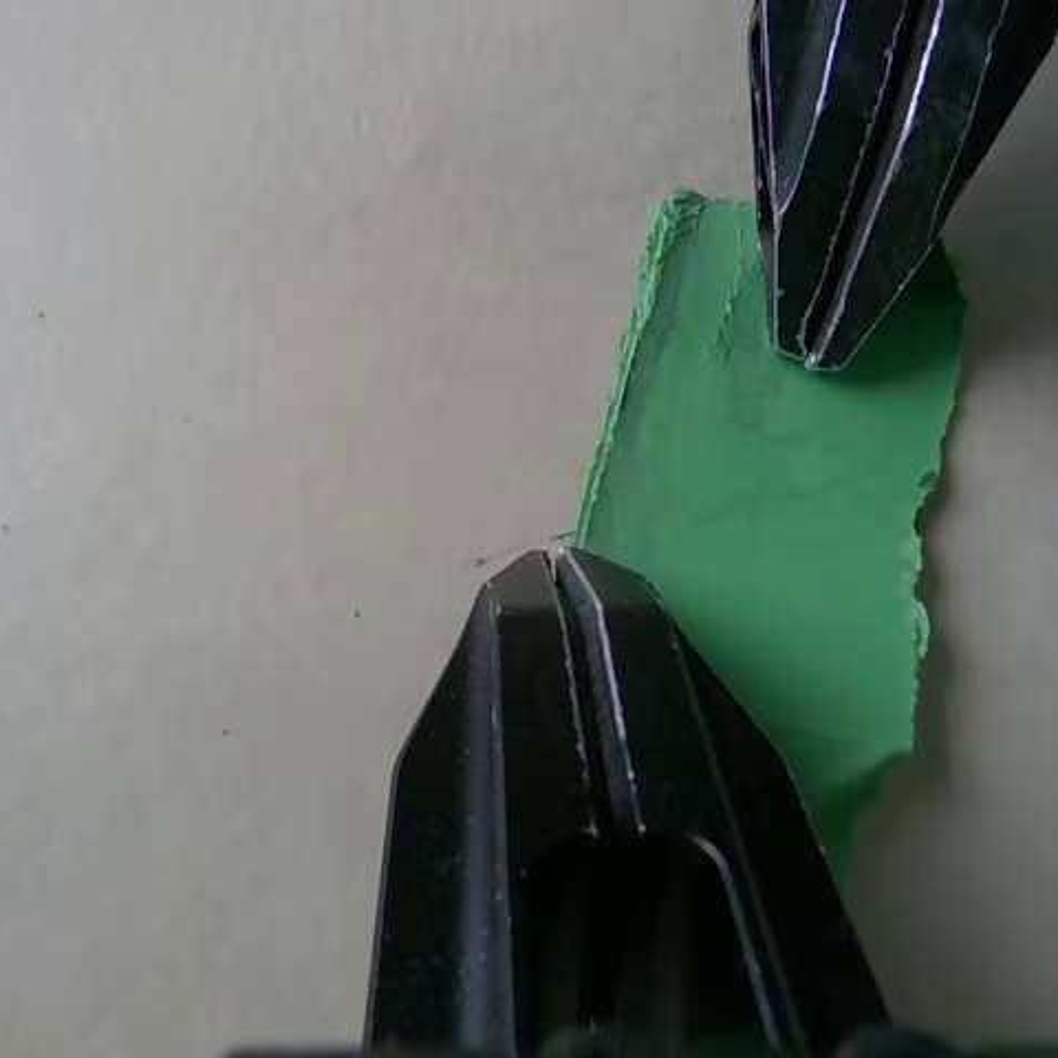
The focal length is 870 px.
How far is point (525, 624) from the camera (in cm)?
7.4
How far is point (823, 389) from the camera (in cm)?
10.9
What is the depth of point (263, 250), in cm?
13.2
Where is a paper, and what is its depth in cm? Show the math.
Position in the image: (759, 483)
Edge pixels: (583, 507), (921, 557)
Apparent span = sqrt((921 - 583)**2 + (557 - 507)**2) = 342 px
Physical span ~ 3.9 cm
Depth = focal length * physical span / apparent span = 870 * 3.9 / 342 = 9.9 cm
